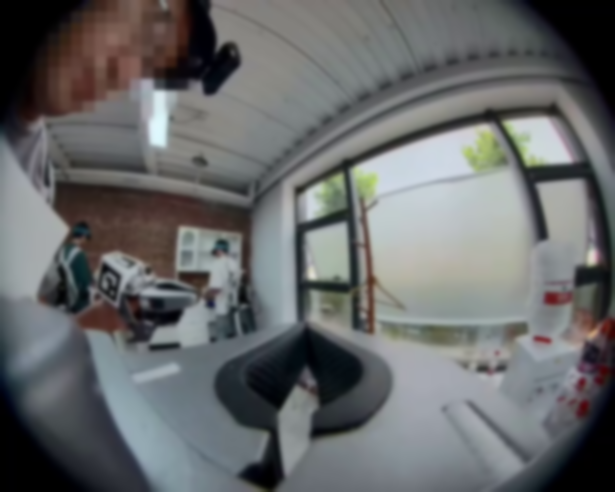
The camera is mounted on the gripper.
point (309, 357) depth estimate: 0.09 m
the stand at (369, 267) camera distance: 0.79 m
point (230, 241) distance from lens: 2.30 m
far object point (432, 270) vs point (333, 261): Point (333, 261)
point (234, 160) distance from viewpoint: 1.87 m
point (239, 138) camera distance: 1.46 m
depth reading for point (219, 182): 2.36 m
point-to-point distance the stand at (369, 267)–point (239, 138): 2.04 m
